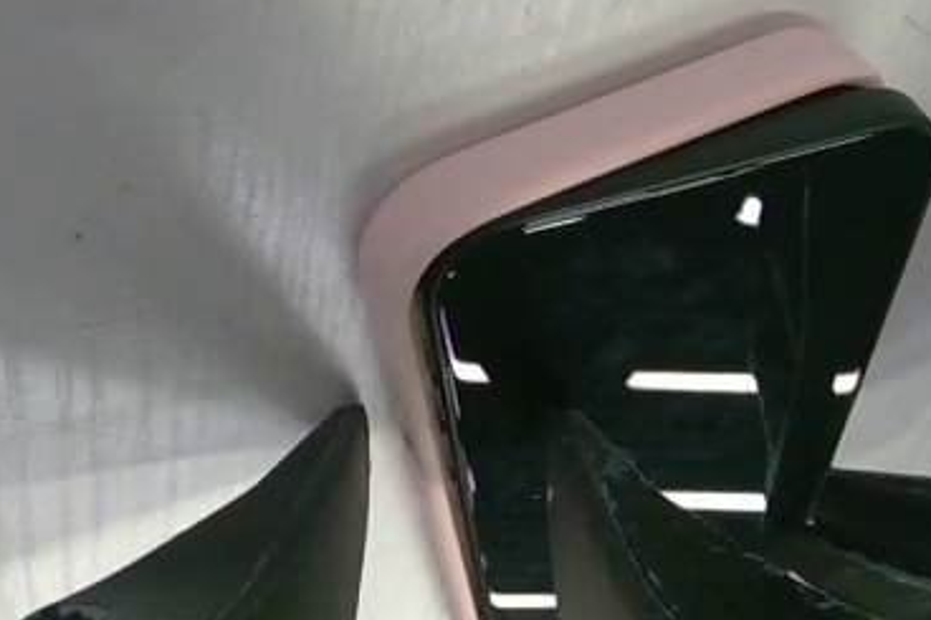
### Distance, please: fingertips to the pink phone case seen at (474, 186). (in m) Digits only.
0.045

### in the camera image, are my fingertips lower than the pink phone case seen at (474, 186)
yes

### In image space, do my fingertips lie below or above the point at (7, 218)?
below

